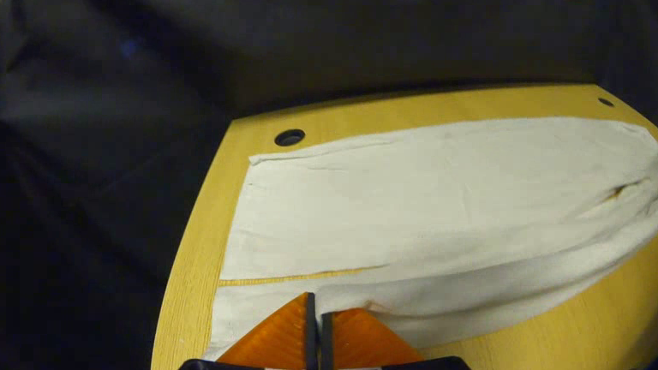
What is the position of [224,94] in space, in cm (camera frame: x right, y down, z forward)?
(-21.7, -21.5, 51.6)

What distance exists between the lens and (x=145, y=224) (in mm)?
540

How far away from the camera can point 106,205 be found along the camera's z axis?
0.460 metres

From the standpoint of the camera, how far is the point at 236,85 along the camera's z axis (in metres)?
0.506

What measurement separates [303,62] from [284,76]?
0.171 feet

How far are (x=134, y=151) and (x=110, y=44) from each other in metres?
0.264

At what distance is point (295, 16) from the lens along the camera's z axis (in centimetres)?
40.0

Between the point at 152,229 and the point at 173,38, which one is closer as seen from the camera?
the point at 173,38

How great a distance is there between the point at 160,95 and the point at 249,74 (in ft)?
0.629

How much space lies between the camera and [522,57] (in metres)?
0.444

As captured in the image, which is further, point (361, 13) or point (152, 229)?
point (152, 229)

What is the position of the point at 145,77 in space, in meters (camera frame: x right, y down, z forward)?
(-0.362, -0.241, 0.413)

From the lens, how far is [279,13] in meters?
0.390

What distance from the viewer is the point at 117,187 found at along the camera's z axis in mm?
468

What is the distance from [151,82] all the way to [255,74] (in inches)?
8.62

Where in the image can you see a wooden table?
(569, 357)

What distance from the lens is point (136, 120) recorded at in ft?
1.457
